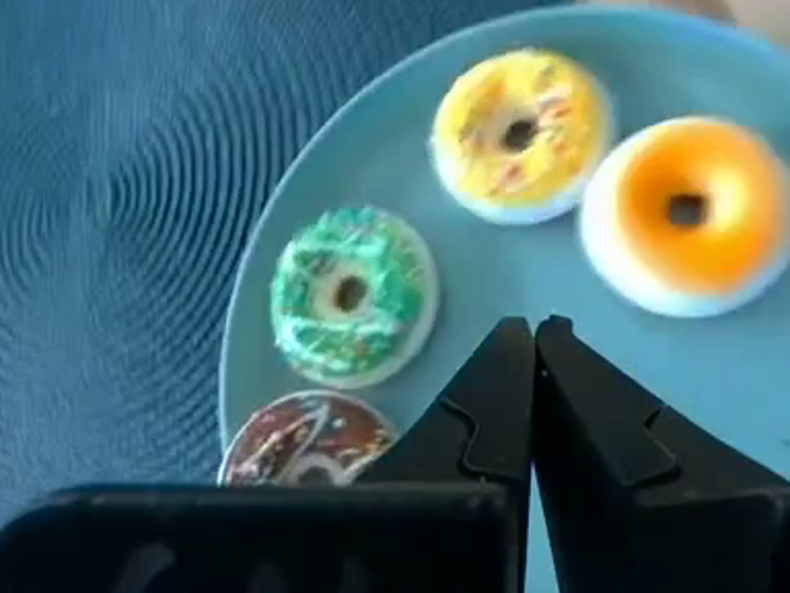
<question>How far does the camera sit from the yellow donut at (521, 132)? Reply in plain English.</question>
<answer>The range from the camera to the yellow donut at (521, 132) is 17.9cm.</answer>
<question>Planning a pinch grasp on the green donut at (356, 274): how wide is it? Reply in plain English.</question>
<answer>The green donut at (356, 274) has a width of 4.7cm.</answer>
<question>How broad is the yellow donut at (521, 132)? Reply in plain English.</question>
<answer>In reality, the yellow donut at (521, 132) is 4.6cm wide.</answer>
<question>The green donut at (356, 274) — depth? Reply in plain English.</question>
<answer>From where the picture was taken, the green donut at (356, 274) is about 18.8cm away.</answer>
